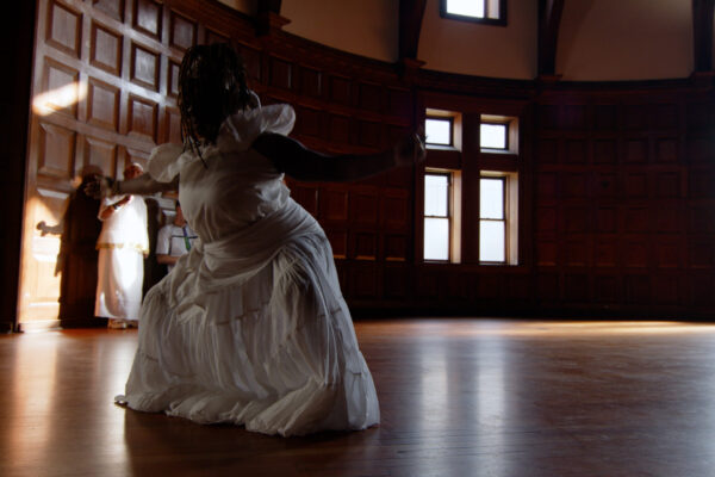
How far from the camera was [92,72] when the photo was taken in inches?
213

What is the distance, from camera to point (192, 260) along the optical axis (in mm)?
1996

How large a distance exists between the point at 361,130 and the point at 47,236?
503cm

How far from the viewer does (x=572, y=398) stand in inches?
93.2

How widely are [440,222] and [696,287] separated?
4.38 metres

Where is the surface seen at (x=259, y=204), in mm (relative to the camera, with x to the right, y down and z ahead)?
(-309, -107, 1780)

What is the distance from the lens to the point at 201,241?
6.39 feet

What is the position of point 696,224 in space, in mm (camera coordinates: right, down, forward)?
(5658, -229, 9453)

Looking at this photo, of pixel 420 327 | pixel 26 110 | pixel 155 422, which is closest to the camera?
pixel 155 422

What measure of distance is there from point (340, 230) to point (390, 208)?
3.34 feet

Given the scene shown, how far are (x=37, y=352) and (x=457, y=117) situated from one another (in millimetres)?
7730

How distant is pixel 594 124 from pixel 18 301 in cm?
900

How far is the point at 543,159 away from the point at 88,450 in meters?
9.32

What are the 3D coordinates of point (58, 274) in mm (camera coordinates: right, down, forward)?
(-2680, 326, 5086)

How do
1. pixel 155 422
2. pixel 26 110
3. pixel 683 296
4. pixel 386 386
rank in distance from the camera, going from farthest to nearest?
pixel 683 296 > pixel 26 110 > pixel 386 386 > pixel 155 422

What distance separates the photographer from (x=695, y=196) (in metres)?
9.47

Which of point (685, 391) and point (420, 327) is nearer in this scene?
point (685, 391)

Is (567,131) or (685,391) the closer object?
(685,391)

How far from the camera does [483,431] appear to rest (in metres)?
1.80

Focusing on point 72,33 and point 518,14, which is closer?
point 72,33

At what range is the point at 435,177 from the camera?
31.5 ft

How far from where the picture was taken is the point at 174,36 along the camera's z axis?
6391 mm

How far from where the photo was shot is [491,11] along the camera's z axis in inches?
390
